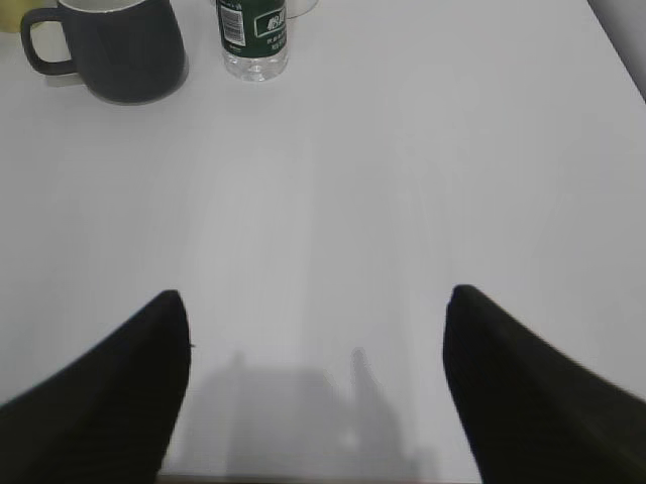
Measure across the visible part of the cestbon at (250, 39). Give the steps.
Actual span ~ 5.4 cm
Edge pixels: (221, 41), (287, 38)
Apparent span = sqrt((287 - 221)**2 + (41 - 38)**2) = 66 px
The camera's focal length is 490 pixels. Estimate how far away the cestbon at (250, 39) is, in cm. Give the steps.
Depth = focal length * actual span / apparent span = 490 * 5.4 / 66 = 40.1 cm
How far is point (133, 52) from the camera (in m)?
0.365
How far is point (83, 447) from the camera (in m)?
0.069
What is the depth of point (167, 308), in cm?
10.6
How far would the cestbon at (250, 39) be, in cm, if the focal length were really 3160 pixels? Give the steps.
Depth = focal length * actual span / apparent span = 3160 * 5.4 / 66 = 258.5 cm
